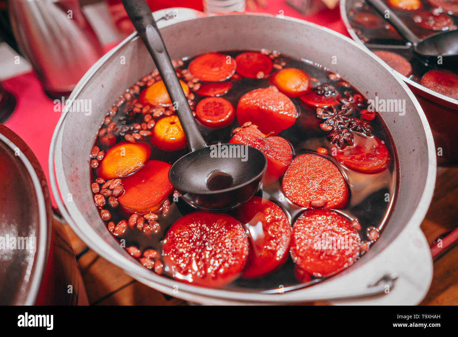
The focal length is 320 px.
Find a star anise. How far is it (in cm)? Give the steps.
Pixel: (333, 117)
Edge pixels: (316, 113), (349, 121)
Size in pixels = √((349 − 316)² + (121 − 113)²) = 34 px
Real size ≈ 3.8 cm
Depth = focal length × real size ÷ size in pixels = 320 × 3.8 ÷ 34 = 35.8 cm
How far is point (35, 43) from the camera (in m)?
0.414
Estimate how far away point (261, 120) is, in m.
0.366
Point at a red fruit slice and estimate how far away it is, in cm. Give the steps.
Pixel: (206, 249)
Edge pixels: (162, 251), (248, 248)
Size in pixels = √((248 − 162)² + (251 − 248)²) = 86 px
Real size ≈ 7.4 cm
Depth = focal length × real size ÷ size in pixels = 320 × 7.4 ÷ 86 = 27.5 cm
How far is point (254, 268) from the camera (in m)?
0.275
